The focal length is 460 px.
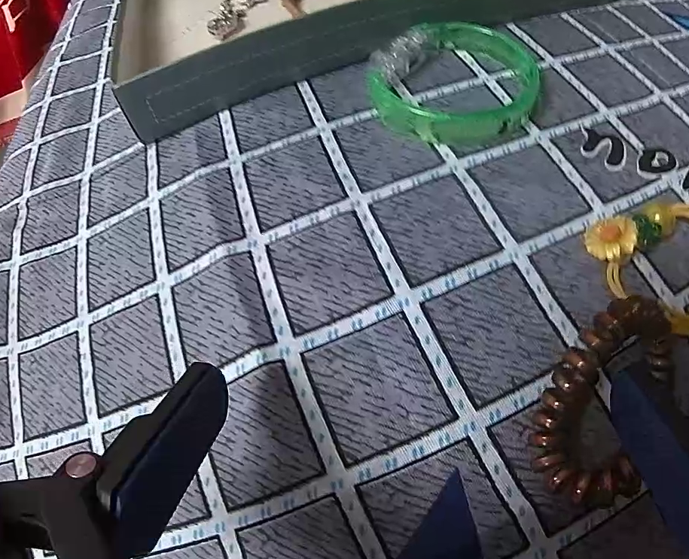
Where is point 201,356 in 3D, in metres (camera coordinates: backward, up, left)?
(-0.147, -0.026, 0.047)

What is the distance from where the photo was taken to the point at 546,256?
0.471 feet

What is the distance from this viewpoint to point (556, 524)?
103mm

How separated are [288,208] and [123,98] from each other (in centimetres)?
9.3

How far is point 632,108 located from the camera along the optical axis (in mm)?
173

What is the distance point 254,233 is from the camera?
0.167 metres

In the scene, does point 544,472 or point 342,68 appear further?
point 342,68

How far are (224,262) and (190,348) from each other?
0.107 feet

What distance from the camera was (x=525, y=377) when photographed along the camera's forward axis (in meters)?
0.125

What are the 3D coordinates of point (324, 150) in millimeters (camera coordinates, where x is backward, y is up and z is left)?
(-181, 51, 9)

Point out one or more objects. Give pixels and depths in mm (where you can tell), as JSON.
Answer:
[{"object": "green bangle", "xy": [455, 81]}, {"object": "flower", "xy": [677, 262], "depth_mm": 133}, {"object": "brown coil hair tie", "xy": [594, 397]}, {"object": "jewelry tray", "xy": [361, 28], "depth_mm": 192}]

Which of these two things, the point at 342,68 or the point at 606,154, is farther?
the point at 342,68

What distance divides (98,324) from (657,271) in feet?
0.668

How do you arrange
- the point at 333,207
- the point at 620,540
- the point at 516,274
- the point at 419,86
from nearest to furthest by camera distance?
the point at 620,540 < the point at 516,274 < the point at 333,207 < the point at 419,86

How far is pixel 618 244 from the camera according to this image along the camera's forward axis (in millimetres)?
132

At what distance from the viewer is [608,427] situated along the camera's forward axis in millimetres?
112

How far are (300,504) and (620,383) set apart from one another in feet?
0.291

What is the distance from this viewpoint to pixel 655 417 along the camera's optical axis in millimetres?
76
